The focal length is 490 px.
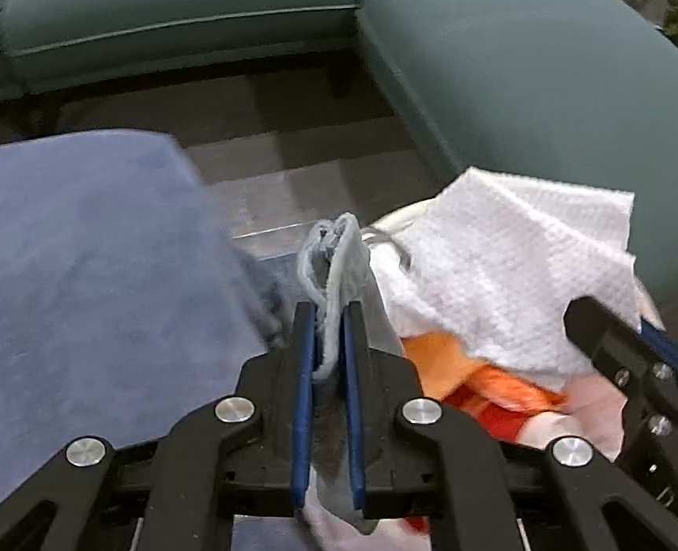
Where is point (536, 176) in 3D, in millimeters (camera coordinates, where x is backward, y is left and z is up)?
(-563, -249, 116)

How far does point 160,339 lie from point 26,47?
0.667 metres

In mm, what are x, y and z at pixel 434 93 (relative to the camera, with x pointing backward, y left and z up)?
(-681, -145, 269)

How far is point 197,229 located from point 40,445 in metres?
0.201

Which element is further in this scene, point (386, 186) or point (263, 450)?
point (386, 186)

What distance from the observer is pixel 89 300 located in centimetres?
31.7

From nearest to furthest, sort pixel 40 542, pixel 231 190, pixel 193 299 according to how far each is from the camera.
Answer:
pixel 40 542, pixel 193 299, pixel 231 190

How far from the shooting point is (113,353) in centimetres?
30.2

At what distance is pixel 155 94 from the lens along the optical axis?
3.362 feet

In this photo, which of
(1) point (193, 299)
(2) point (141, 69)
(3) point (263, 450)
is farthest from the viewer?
(2) point (141, 69)

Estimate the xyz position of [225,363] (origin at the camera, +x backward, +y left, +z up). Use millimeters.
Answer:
(-314, 74, -60)

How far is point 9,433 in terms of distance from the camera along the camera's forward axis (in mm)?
256

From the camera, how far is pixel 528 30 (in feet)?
2.288

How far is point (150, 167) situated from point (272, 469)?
0.366m

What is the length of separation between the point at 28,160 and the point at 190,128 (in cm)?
67.7

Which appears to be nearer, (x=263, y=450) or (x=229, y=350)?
(x=263, y=450)

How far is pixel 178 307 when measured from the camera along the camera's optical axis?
328 millimetres

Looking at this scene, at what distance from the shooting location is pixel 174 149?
401 mm

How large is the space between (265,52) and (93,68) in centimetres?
33.8

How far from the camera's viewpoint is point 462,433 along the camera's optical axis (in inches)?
3.03

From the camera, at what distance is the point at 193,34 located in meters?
0.753

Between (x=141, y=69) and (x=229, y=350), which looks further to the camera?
(x=141, y=69)

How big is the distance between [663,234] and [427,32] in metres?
0.476
